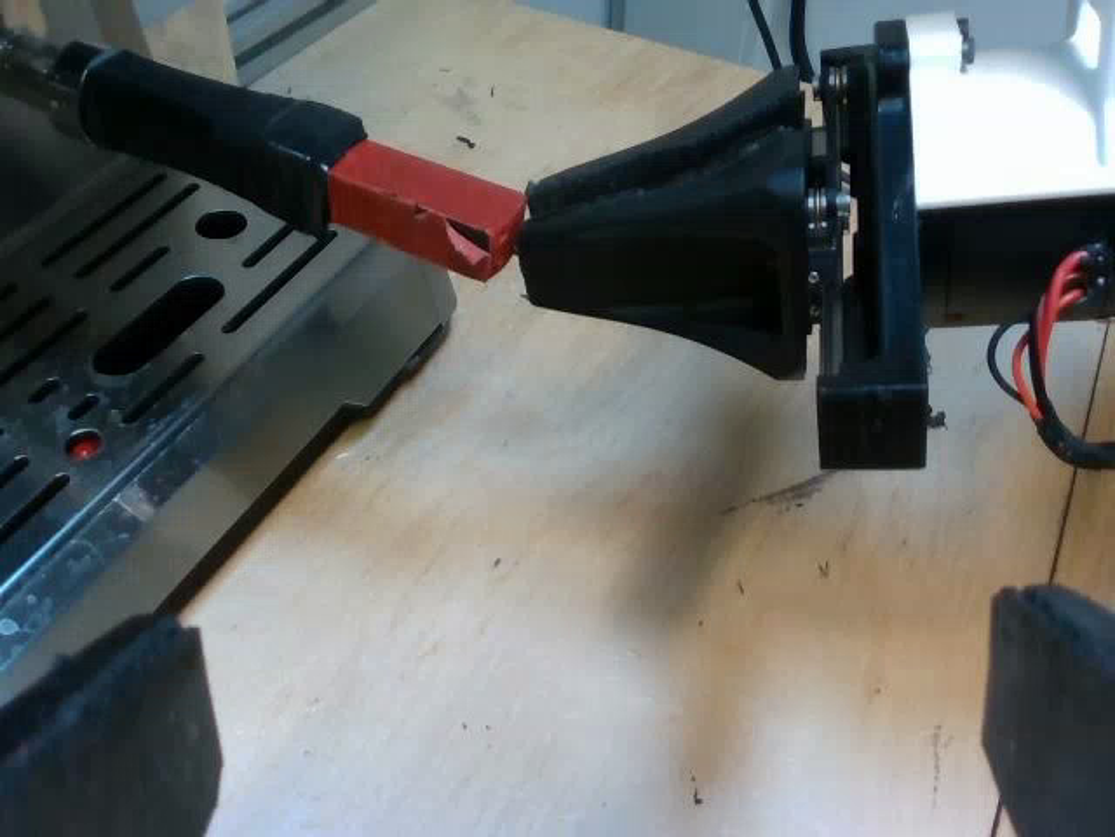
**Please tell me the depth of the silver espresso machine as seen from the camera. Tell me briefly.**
Estimated at 13.9 in.

